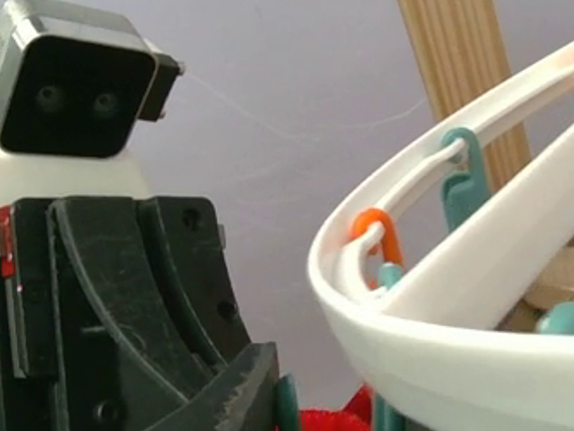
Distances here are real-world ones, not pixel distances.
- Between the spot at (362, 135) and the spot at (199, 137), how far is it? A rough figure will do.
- Close to 0.14 m.
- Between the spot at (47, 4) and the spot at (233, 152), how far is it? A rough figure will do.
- Close to 0.44 m.
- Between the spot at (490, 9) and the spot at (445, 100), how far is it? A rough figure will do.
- Close to 0.05 m.
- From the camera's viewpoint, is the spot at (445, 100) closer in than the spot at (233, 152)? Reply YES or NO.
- YES.
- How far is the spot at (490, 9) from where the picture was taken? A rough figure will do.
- Around 0.40 m.
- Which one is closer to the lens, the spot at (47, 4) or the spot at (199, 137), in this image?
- The spot at (47, 4), it seems.
